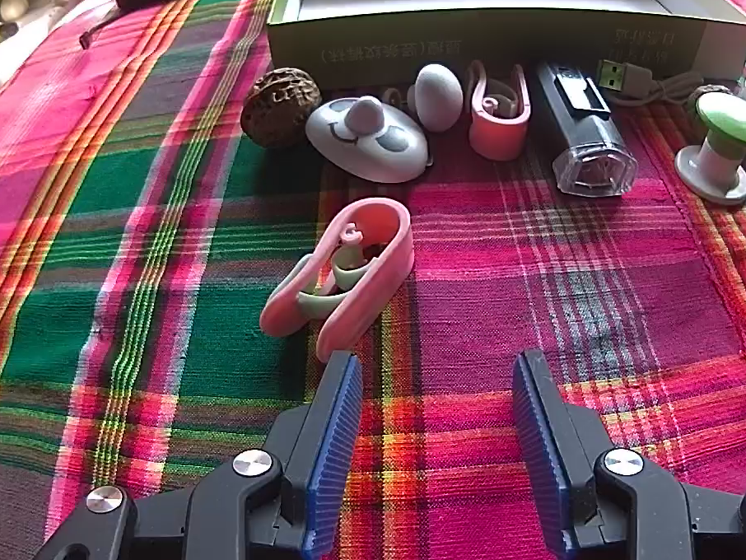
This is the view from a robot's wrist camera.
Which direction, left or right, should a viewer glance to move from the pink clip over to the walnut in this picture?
left
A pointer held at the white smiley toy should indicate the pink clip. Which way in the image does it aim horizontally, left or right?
right
